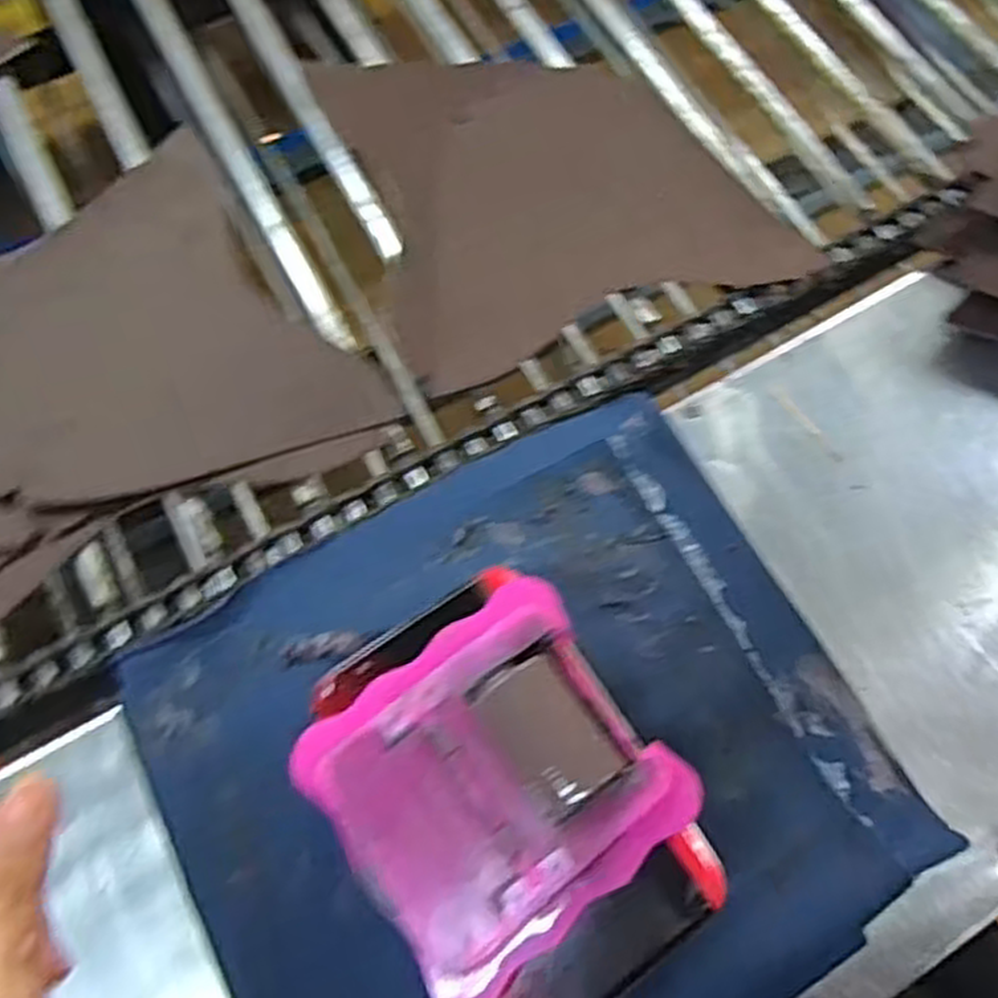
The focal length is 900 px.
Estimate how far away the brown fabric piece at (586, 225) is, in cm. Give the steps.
Edge pixels: (402, 362), (803, 235)
Actual size ≈ 28.1 cm
Size in the image = √((803 - 402)² + (362 - 235)²) = 421 px
Depth = focal length · actual size / size in the image = 900 · 28.1 / 421 = 60.1 cm
